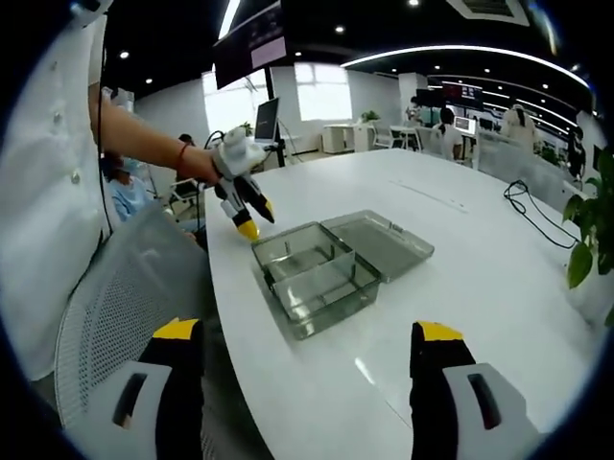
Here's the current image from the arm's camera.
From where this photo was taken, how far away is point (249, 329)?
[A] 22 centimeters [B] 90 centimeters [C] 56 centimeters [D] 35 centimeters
[A] 22 centimeters
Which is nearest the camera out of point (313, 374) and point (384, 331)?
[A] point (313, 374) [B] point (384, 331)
[A] point (313, 374)
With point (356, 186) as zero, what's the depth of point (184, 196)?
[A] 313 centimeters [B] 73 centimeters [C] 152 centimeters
[C] 152 centimeters
